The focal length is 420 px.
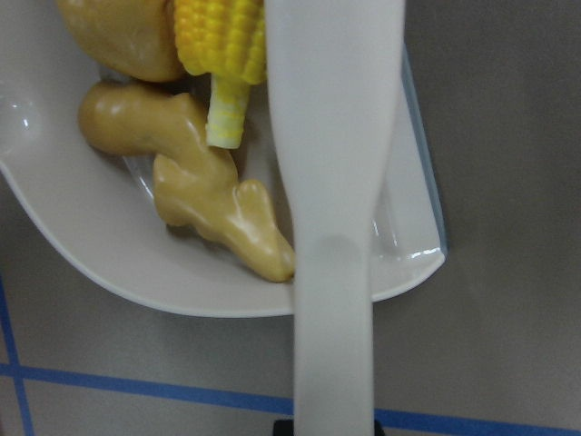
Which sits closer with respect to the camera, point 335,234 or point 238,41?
point 335,234

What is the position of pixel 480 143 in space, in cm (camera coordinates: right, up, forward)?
(8.1, 3.1, 17.9)

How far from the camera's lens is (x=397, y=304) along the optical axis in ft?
0.670

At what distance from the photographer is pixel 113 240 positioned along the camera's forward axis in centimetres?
19.8

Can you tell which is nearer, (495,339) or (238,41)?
(238,41)

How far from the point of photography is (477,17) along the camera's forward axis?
0.561 feet

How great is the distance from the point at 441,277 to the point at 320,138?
0.357 ft

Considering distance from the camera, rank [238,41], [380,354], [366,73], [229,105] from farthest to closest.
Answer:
1. [380,354]
2. [229,105]
3. [238,41]
4. [366,73]

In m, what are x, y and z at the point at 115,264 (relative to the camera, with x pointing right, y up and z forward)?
(-0.079, -0.022, 0.188)

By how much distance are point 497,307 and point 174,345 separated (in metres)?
0.180

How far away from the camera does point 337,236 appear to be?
4.86 inches

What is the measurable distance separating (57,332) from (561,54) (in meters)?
0.325

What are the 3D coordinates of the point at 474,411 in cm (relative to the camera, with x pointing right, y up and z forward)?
(8.8, -9.3, 20.1)

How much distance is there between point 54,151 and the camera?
19.9 centimetres

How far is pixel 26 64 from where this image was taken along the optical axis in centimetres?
19.3

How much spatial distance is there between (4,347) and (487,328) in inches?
12.80

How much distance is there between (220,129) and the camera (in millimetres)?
186

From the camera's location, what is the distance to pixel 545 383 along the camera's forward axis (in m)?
0.188

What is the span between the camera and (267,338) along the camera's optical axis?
0.232 meters

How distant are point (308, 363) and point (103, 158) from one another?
0.515ft

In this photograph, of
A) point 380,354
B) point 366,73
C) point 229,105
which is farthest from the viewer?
point 380,354

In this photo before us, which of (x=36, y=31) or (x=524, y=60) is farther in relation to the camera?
(x=36, y=31)

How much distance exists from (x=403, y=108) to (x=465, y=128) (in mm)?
27
